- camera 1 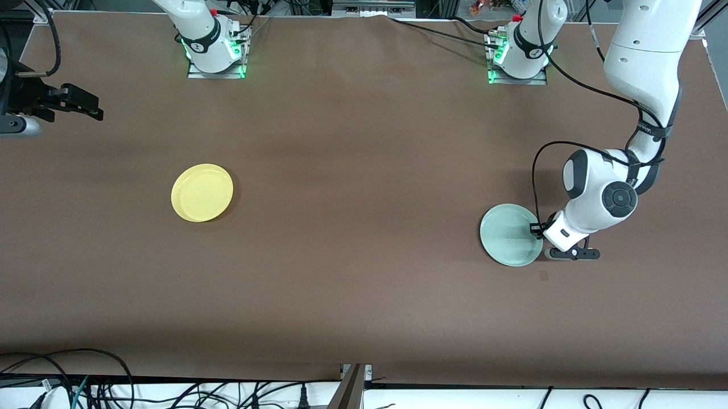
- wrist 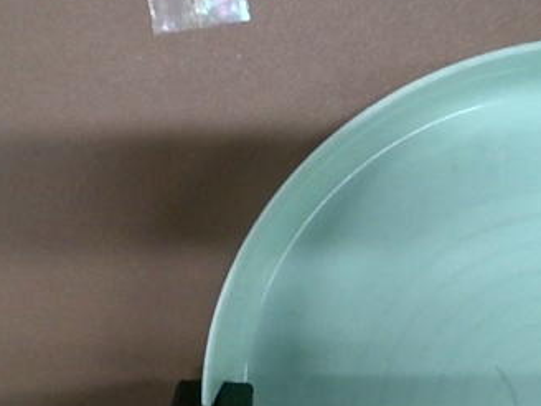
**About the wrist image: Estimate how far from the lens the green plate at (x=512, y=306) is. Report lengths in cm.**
15.9 centimetres

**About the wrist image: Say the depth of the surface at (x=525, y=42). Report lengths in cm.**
15.4 centimetres

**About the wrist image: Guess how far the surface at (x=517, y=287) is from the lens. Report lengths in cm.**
15.9 centimetres

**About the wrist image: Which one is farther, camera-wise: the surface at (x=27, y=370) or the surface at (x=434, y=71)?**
the surface at (x=27, y=370)

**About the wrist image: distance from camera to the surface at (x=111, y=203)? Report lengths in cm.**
15.8 centimetres

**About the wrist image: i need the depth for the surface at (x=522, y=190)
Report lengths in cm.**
15.2 centimetres

